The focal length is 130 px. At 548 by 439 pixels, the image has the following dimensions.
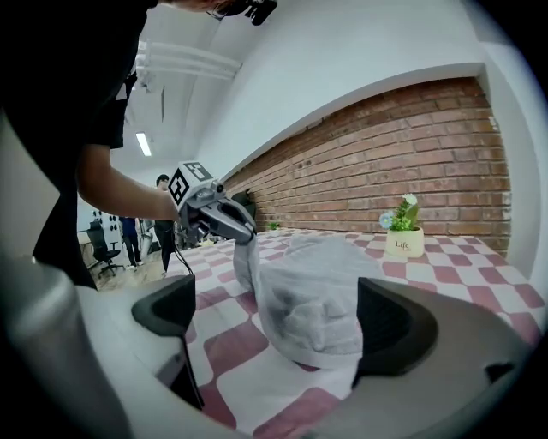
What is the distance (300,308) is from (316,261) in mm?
219

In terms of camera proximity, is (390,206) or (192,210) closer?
(192,210)

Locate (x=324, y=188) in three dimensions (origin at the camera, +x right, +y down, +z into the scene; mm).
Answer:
(295, -174, 754)

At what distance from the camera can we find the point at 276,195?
3.610 ft

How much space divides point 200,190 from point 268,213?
0.993m

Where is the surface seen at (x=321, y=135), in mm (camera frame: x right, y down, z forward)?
(283, -499, 702)

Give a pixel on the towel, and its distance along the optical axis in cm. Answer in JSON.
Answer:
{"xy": [308, 292], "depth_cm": 22.8}

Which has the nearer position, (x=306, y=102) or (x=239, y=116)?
(x=306, y=102)

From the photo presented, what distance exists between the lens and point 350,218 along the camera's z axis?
0.651 metres

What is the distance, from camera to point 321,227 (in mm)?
803

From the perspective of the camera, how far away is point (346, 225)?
2.216 ft

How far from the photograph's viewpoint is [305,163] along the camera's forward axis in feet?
2.722

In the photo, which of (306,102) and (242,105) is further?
(242,105)

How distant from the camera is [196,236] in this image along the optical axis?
25.3cm

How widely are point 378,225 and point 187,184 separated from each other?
2.463 ft

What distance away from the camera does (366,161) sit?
1.779ft

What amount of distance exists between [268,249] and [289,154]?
0.724 m

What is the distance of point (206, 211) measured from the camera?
8.48 inches
